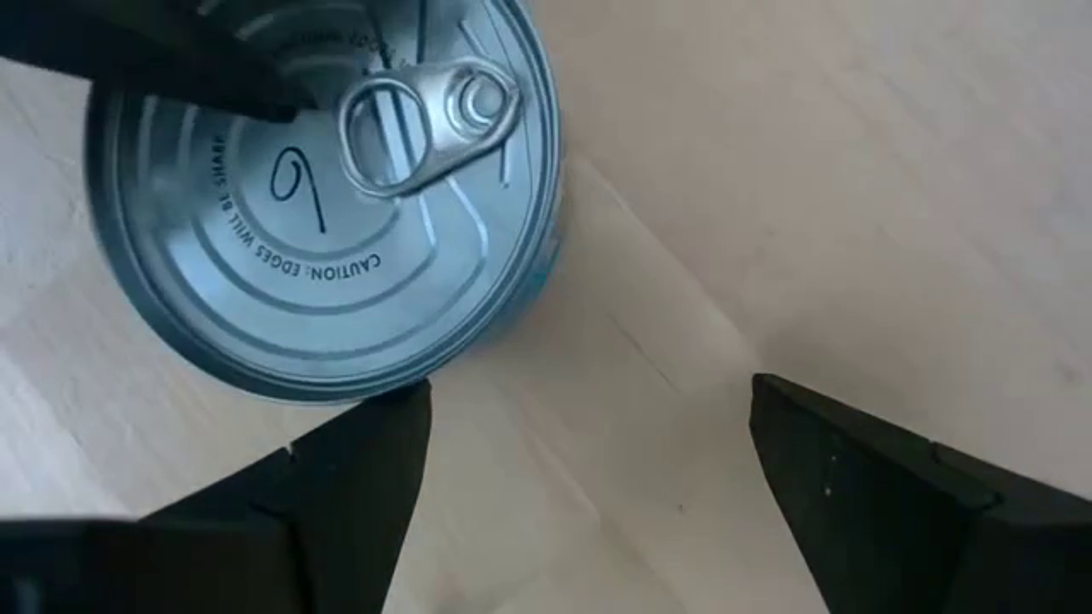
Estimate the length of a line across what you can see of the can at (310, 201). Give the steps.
Actual size ≈ 8.7 cm
Edge pixels: (91, 201), (558, 201)
Size in the image = 558 - 91 = 467 px
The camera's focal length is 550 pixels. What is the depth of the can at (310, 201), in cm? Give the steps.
Distance from the camera = focal length × actual size / size in the image = 550 × 8.7 / 467 = 10.2 cm
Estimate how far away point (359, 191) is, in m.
0.104
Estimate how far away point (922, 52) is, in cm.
10.8
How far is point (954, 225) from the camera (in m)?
0.108
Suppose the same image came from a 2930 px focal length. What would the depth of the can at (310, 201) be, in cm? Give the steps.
Distance from the camera = focal length × actual size / size in the image = 2930 × 8.7 / 467 = 54.6 cm
